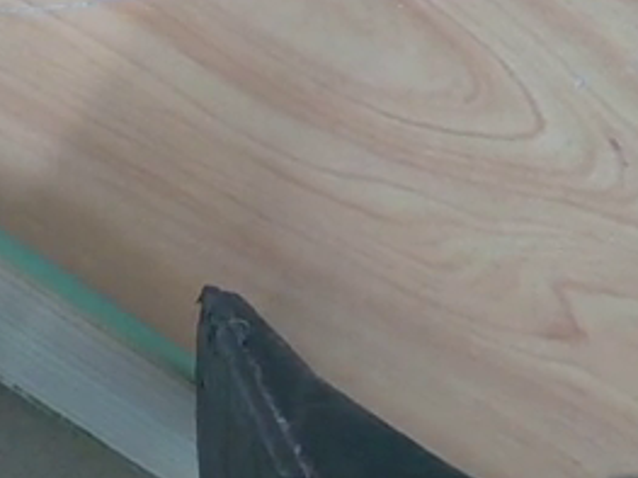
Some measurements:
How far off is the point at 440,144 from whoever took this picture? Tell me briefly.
That's 6.8 inches.
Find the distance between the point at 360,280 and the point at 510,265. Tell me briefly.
Straight line: 1.0 inches.
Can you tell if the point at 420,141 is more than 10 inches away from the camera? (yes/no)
no
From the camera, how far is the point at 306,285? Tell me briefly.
Around 6.7 inches.
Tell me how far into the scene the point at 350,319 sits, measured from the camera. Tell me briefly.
Maybe 6.8 inches.
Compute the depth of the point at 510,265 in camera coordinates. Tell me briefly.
Around 7.0 inches.
